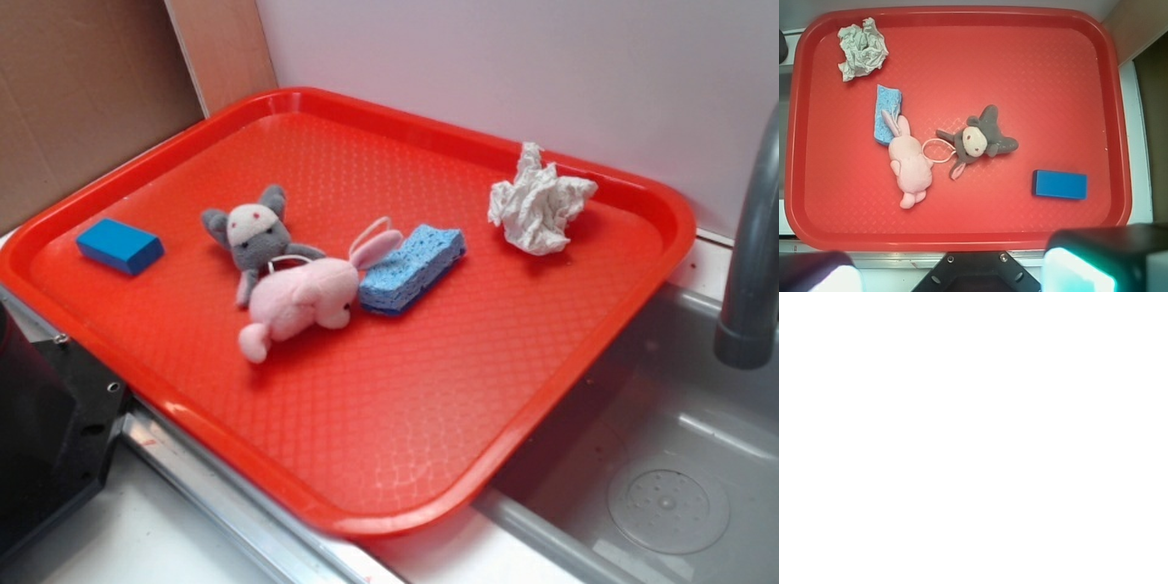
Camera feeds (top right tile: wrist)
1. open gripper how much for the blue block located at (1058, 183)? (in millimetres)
The blue block located at (1058, 183): about 31 millimetres.
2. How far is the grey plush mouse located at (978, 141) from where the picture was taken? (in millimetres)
269 millimetres, roughly.
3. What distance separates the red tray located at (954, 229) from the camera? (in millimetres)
296 millimetres, roughly.
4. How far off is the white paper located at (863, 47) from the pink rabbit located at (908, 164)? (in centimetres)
That's roughly 16.3 centimetres.
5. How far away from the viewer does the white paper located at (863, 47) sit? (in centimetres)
Looks like 29.7 centimetres.
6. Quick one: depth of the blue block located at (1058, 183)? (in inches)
Roughly 11.5 inches from the viewpoint.
